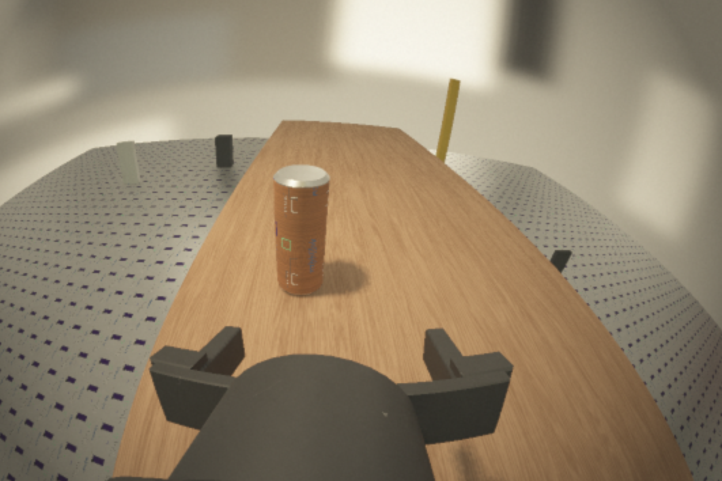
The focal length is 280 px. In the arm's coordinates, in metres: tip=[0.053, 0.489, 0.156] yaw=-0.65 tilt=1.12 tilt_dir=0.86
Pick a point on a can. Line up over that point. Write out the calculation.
Can: at (301, 227)
Spot straight below the gripper: (323, 430)
Error right in the picture ≈ -0.036 m
Error up in the picture ≈ 0.148 m
Picture right, in the arm's axes = (cos(yaw), sin(yaw)) = (cos(-0.65), sin(-0.65)) = (0.796, -0.605)
Picture up, in the arm's axes = (-sin(yaw), cos(yaw)) = (0.605, 0.796)
Move = error right × picture right + error up × picture up = -0.036 × (0.796, -0.605) + 0.148 × (0.605, 0.796) = (0.061, 0.140) m
Goal = tip + move = (0.053, 0.489) + (0.061, 0.140) = (0.114, 0.629) m
Length of the move = √(0.061² + 0.140²) = 0.153 m
Lined up to begin with (within 0.02 m)? 0.153 ≥ 0.02, so no
